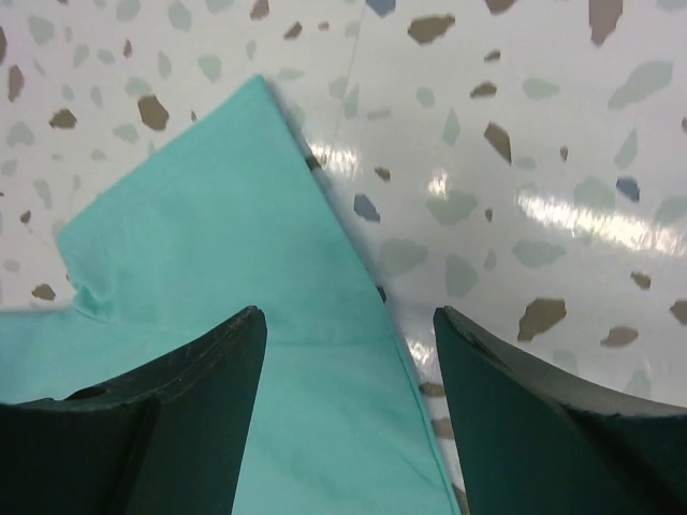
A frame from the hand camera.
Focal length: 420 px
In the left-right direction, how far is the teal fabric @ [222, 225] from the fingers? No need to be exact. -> left by 7 cm
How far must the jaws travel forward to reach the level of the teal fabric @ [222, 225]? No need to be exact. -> 7 cm
